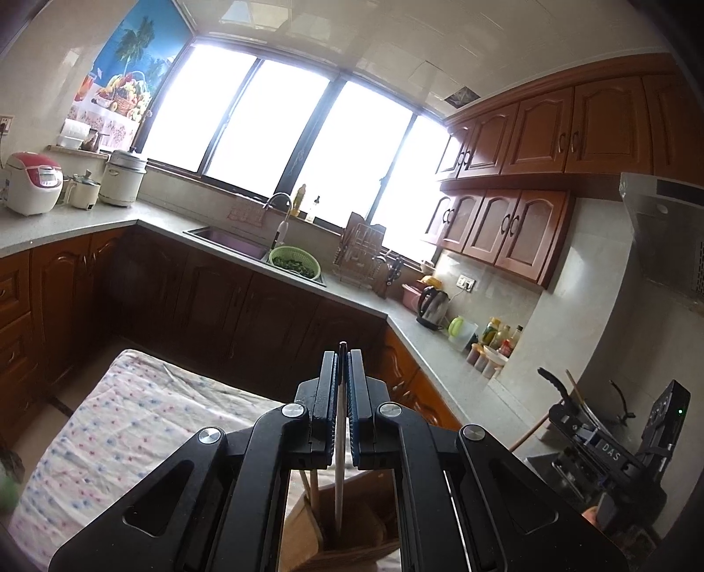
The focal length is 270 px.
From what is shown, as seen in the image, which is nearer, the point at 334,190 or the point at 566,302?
the point at 566,302

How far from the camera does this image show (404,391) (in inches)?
39.86

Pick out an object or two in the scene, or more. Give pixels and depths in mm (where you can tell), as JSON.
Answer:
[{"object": "thin pale utensil", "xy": [339, 475]}, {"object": "cloth-covered table", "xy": [132, 431], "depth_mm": 274}, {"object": "wooden holder", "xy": [348, 537]}]

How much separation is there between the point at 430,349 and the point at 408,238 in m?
1.19

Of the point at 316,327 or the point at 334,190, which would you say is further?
the point at 334,190

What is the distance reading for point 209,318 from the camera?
128.6 cm

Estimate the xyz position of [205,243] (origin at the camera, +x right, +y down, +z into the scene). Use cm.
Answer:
(-64.8, -22.0, 119.7)

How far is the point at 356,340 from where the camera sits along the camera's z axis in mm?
1412

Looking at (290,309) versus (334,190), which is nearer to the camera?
(290,309)

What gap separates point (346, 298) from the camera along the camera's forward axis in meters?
1.37

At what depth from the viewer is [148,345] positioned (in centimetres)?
126.8

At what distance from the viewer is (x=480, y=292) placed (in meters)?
1.54

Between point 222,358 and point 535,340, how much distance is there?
58.76 inches

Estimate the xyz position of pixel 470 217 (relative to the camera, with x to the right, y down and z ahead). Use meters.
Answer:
(0.763, -0.413, 1.407)

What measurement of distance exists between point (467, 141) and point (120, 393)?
2008 mm

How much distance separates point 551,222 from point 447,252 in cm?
123.5

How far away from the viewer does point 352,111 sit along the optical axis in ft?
5.83

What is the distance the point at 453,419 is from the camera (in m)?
0.70
